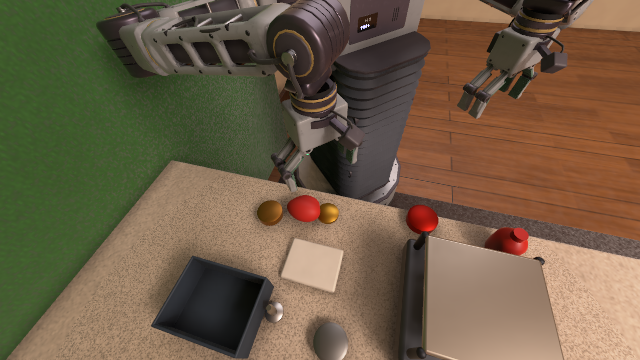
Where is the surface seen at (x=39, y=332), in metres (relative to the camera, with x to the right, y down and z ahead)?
(-0.603, 0.328, 0.526)

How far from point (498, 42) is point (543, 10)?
0.065 meters

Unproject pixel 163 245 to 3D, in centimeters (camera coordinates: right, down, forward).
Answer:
(-40.4, 16.9, 63.2)

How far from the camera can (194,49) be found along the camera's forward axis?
0.333 meters

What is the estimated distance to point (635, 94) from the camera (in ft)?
6.662

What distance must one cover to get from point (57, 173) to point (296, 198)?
515 millimetres

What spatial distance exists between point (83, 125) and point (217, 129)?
477mm

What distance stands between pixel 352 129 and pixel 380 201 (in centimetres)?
97.6

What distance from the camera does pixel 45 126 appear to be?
488mm

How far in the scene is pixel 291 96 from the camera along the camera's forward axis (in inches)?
12.52

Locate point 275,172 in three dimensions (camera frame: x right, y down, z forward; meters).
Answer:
(-0.310, -0.052, 1.709)

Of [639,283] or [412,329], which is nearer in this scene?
[412,329]

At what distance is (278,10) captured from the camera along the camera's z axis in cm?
27.2

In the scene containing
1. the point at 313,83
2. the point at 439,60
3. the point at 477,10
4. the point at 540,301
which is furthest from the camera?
the point at 477,10

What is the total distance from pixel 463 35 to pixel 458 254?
3.208 meters

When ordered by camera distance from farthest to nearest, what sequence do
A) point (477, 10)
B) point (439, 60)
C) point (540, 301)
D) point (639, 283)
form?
point (477, 10)
point (439, 60)
point (639, 283)
point (540, 301)

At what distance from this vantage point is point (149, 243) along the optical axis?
637 millimetres

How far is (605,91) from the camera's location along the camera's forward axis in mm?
2071

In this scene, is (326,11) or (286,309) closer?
(326,11)

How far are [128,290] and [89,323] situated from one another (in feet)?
0.284

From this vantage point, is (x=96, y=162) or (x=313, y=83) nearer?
(x=313, y=83)

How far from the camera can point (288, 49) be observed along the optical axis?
9.81 inches

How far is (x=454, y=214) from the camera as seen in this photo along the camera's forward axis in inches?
56.90
